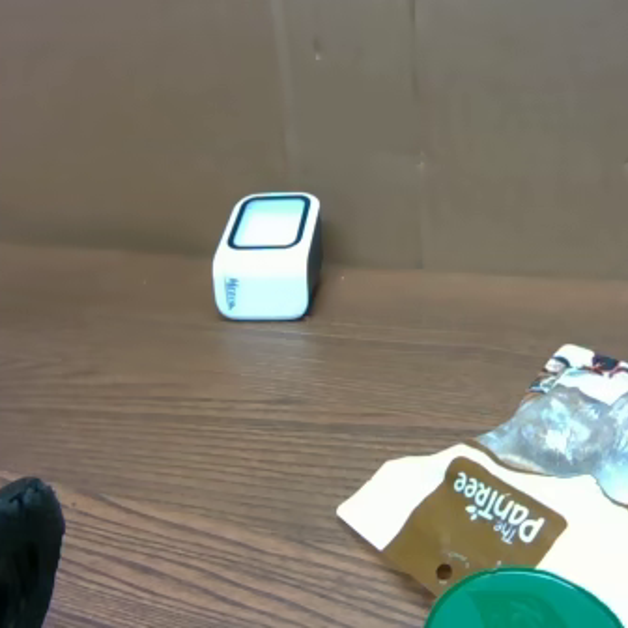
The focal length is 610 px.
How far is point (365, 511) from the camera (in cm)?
33.1
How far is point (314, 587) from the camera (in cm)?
29.9
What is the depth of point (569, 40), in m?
0.512
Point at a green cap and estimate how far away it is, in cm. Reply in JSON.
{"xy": [513, 597], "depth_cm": 19.1}
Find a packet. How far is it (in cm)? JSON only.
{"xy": [524, 498], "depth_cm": 29.4}
